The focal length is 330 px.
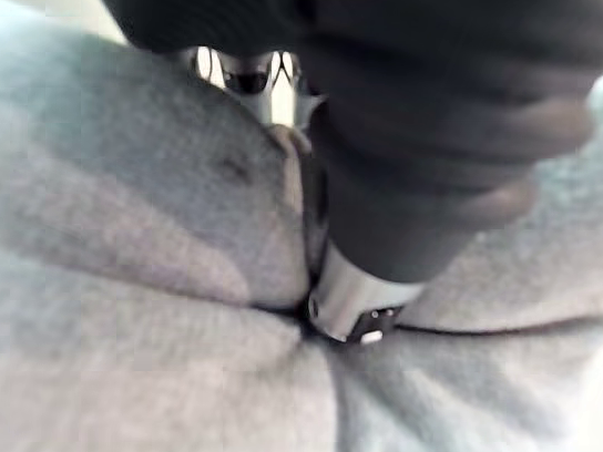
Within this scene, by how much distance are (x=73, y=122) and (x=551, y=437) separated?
0.14 metres

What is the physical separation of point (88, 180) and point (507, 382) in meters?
0.11

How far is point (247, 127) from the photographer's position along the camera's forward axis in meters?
0.09

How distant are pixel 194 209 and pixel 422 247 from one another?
54 mm

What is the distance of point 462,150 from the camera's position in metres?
0.05

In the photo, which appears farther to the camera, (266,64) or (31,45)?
(266,64)

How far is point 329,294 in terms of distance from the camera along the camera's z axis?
88mm

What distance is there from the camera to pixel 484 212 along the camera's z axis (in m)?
0.06

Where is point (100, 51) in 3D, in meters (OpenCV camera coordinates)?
(-0.049, -0.042, 0.081)

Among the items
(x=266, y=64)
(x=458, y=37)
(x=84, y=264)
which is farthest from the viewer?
(x=266, y=64)

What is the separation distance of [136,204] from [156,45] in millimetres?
38

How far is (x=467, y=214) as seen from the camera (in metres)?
0.06

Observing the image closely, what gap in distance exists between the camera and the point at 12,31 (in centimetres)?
7.5

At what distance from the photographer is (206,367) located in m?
0.07

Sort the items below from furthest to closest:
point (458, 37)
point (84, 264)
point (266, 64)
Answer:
point (266, 64) → point (84, 264) → point (458, 37)

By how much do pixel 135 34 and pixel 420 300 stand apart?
0.10 m

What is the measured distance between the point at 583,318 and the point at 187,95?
118mm

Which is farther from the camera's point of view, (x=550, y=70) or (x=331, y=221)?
(x=331, y=221)

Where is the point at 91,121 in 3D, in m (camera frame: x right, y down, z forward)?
(-0.048, -0.024, 0.076)

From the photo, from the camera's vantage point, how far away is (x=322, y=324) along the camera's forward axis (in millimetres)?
92

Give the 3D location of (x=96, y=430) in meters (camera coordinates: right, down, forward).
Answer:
(-0.035, 0.035, 0.058)

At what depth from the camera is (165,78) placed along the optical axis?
3.40 inches

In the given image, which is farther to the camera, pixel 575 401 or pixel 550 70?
pixel 575 401
